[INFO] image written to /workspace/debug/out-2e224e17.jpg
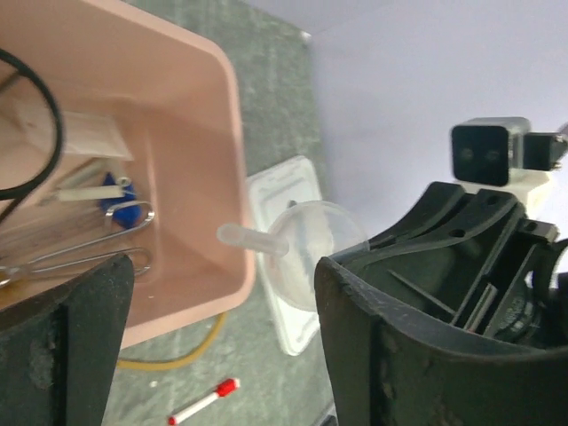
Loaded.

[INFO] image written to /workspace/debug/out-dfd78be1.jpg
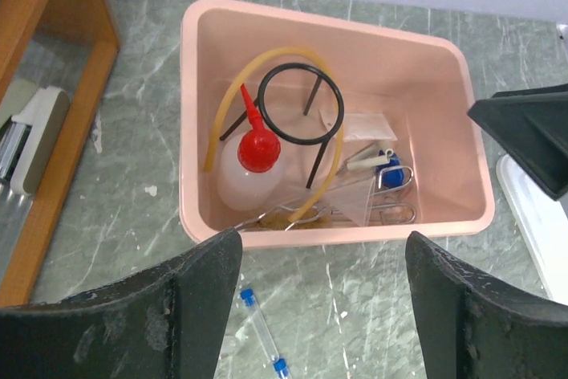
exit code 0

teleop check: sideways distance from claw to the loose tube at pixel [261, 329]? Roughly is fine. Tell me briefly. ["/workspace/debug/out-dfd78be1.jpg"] Should be 77 mm left.
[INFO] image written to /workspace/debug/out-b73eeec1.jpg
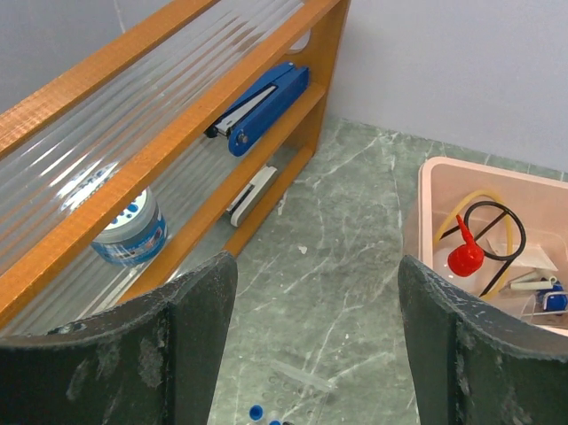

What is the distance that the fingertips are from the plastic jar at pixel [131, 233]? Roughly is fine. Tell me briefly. Looks like 221 mm.
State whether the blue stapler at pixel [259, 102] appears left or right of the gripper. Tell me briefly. Left, as far as I can tell.
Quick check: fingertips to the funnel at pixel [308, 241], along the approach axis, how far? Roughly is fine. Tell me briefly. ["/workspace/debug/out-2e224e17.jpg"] About 44 mm, forward only.
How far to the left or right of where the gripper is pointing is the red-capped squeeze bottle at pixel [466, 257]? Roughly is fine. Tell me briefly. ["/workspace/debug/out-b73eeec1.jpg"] For the red-capped squeeze bottle at pixel [466, 257]: 154 mm right.
